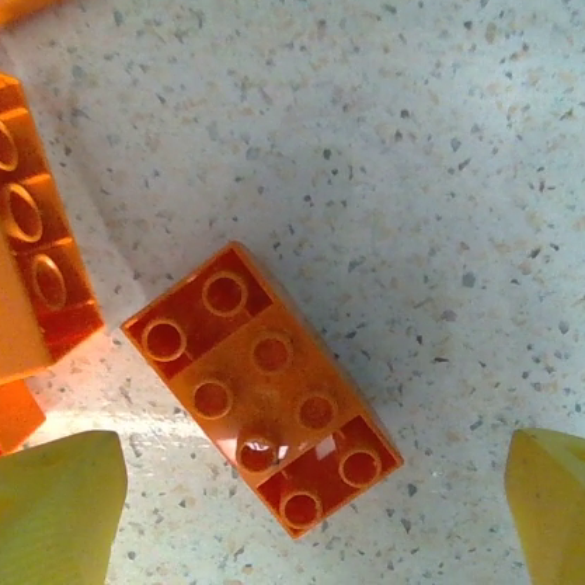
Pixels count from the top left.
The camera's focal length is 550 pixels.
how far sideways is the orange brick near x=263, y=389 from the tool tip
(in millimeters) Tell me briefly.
Approximately 11 millimeters left.
